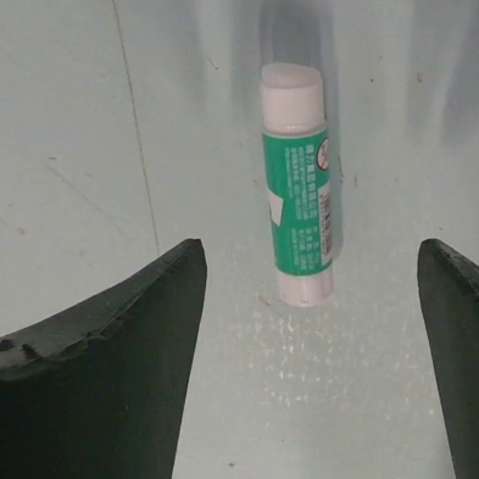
the glue stick overall length: 0.08 metres
depth reading for the glue stick: 0.14 metres
the glue stick breadth: 0.02 metres
